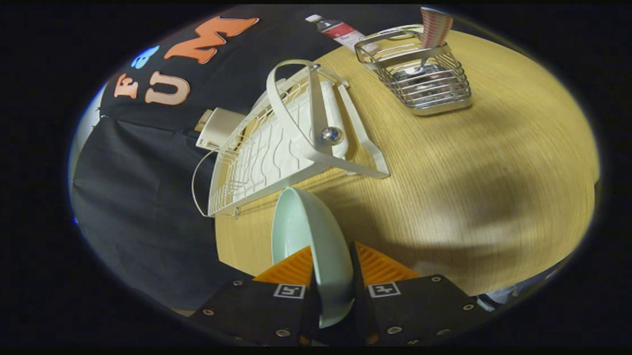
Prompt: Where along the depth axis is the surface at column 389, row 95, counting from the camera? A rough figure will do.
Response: I'd say 0.22 m.

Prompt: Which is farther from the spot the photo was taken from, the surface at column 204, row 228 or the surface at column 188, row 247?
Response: That's the surface at column 204, row 228.

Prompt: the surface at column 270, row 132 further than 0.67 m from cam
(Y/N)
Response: N

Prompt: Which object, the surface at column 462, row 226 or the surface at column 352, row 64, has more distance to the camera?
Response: I'd go with the surface at column 352, row 64.

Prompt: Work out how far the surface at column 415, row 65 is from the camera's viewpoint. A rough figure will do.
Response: Estimated at 0.19 m.

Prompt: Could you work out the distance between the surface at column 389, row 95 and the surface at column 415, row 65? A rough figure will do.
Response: It comes to 0.08 m.

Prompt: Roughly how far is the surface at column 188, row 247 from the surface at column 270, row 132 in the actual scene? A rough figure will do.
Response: Somewhere around 0.97 m.

